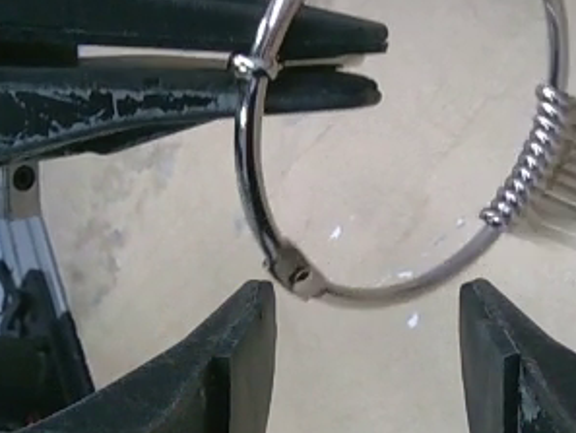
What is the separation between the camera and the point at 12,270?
2.286ft

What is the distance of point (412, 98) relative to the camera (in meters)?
0.366

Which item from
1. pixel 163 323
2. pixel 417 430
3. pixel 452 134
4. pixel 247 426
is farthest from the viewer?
pixel 163 323

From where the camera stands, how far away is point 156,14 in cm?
12.3

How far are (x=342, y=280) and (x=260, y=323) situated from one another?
25.5cm

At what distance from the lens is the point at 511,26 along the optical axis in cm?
32.8

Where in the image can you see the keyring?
[559, 43]

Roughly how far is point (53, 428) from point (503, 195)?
10.3 cm

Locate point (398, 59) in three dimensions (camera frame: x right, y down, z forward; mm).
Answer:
(56, -79, 380)

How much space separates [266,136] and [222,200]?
0.169 ft

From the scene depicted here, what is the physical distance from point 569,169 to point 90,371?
1.539 ft

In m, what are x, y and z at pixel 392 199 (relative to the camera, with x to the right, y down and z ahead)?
(0.050, -0.008, 0.360)

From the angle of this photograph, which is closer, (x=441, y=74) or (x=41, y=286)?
(x=441, y=74)

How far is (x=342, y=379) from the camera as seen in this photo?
360 mm

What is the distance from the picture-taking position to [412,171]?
0.355 m

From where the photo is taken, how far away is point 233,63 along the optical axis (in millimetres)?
126

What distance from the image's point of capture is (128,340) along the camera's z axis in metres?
0.527

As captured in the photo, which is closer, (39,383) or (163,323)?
(163,323)
